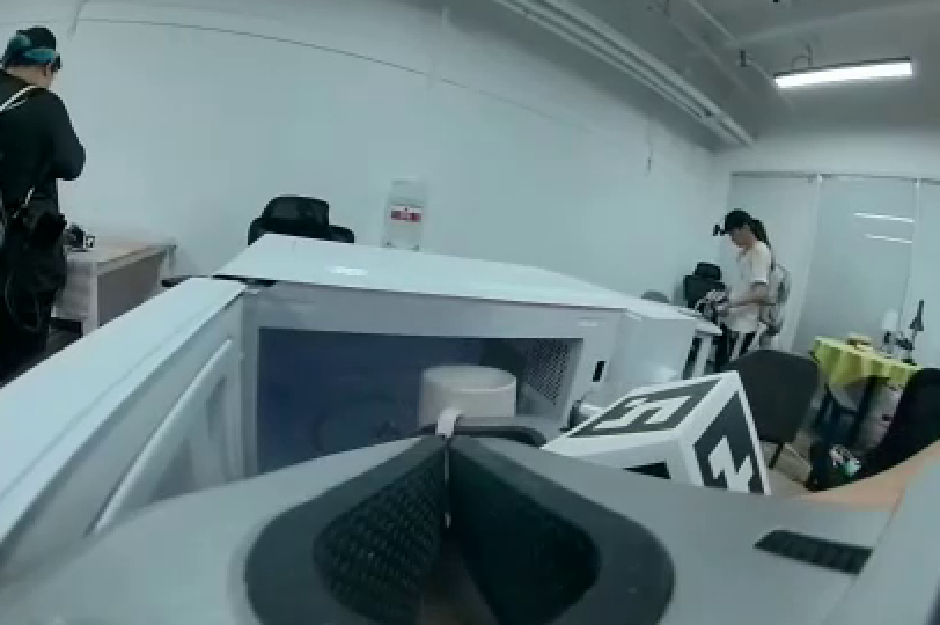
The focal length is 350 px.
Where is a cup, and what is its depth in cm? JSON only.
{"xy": [464, 392], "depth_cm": 25.1}
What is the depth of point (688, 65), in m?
2.845
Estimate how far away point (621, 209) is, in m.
3.095
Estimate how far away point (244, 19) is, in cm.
179.6
